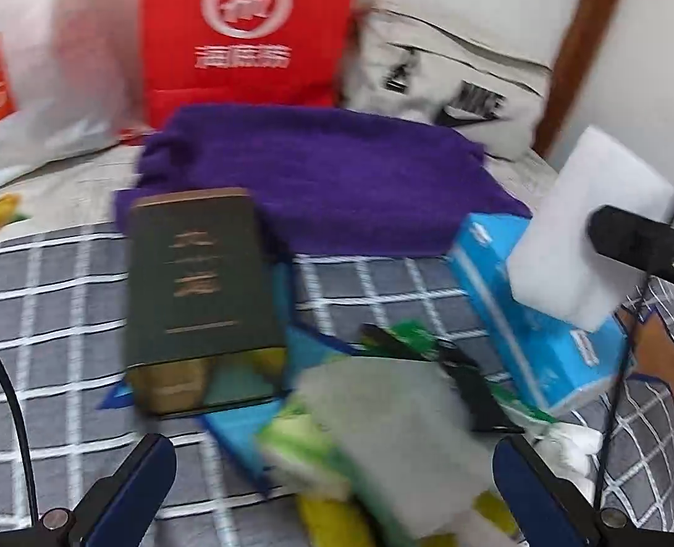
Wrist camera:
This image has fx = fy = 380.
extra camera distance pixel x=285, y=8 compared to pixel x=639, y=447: 5 inches
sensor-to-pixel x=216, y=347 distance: 6 inches
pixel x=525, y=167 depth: 21 inches
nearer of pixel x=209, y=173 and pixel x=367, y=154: Pixel x=209, y=173
